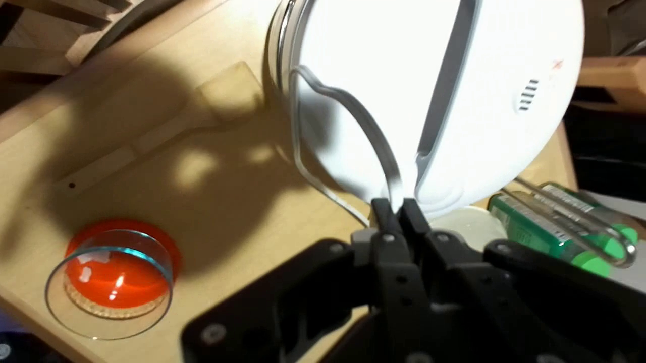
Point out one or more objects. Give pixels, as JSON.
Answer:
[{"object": "pale cable", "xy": [371, 126]}]

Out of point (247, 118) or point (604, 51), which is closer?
point (247, 118)

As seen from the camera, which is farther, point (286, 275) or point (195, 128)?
point (195, 128)

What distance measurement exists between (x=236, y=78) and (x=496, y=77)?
32.8cm

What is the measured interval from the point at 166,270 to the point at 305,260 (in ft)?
1.605

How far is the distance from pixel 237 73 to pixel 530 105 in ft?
1.160

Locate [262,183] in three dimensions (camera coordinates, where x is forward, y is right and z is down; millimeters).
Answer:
(580, -99, 1)

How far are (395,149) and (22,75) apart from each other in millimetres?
518

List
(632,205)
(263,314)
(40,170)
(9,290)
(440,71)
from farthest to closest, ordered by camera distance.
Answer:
(632,205), (9,290), (40,170), (440,71), (263,314)

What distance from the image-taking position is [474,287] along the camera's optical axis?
95 mm

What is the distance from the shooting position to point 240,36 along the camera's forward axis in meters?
0.487

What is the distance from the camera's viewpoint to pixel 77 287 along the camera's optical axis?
551 mm

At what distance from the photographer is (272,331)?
0.286 feet

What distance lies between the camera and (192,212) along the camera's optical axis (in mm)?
570

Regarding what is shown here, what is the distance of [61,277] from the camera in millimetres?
543

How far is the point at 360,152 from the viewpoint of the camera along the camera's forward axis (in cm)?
30.9

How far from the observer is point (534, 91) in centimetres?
33.9

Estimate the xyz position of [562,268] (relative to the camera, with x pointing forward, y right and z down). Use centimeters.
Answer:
(11.1, 7.1, 2.6)
